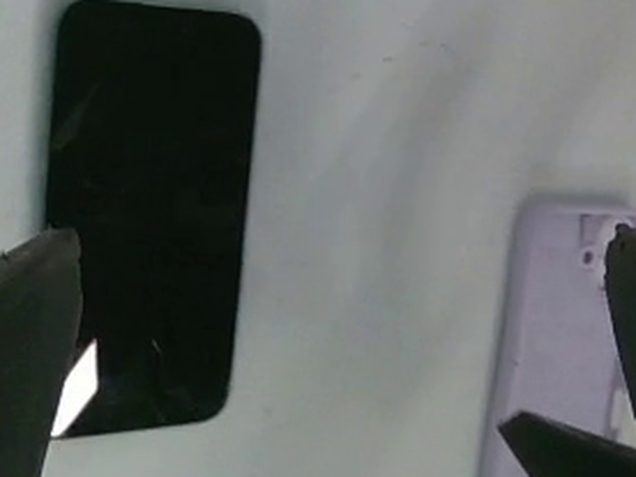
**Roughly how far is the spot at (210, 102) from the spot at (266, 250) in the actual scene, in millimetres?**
approx. 59 millimetres

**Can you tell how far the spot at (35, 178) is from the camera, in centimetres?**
approx. 29.0 centimetres

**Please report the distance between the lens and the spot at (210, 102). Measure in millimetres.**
approx. 308 millimetres

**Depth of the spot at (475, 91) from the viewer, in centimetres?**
approx. 36.2 centimetres

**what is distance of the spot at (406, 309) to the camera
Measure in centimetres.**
approx. 37.0 centimetres

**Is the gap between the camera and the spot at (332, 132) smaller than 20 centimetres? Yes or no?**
no

